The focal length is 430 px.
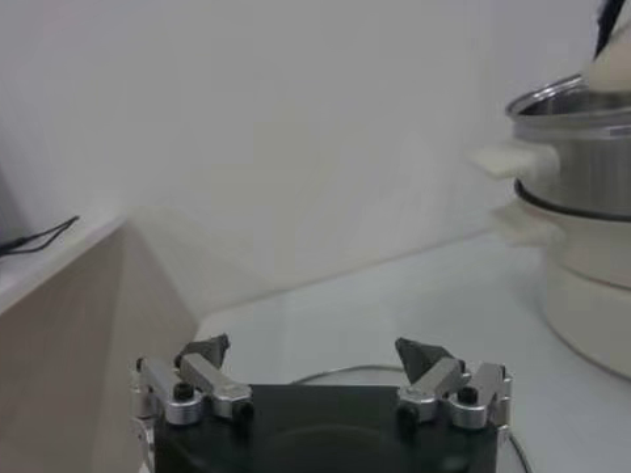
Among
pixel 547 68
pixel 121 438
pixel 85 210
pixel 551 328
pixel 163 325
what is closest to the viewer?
pixel 551 328

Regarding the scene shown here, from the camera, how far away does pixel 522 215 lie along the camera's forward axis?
15.10 inches

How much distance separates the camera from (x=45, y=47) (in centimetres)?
59.6

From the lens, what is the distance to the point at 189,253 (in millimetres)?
698

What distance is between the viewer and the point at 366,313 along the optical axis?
574mm

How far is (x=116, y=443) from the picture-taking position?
81.5 centimetres

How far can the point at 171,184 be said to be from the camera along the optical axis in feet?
2.171

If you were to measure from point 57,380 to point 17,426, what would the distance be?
14.4 centimetres

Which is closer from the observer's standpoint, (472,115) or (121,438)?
(472,115)

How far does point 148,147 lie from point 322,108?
10.54 inches

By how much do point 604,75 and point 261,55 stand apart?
414 mm

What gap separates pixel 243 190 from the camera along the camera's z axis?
668mm

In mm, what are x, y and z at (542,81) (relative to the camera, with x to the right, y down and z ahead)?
(325, -222, 630)

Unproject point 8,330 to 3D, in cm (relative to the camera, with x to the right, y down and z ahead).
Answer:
(-54.7, 16.8, 73.7)

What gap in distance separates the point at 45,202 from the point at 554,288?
709mm

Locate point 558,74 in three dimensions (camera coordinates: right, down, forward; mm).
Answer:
(345, -232, 627)

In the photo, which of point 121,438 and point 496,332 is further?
point 121,438

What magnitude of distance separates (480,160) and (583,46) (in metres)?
0.398

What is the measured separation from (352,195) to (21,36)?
1.738 ft

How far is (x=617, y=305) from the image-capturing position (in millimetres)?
332

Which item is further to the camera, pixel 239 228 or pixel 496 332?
pixel 239 228

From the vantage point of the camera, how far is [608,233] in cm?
31.0

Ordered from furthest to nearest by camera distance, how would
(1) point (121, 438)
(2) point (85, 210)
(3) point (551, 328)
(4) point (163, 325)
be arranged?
(1) point (121, 438), (4) point (163, 325), (2) point (85, 210), (3) point (551, 328)
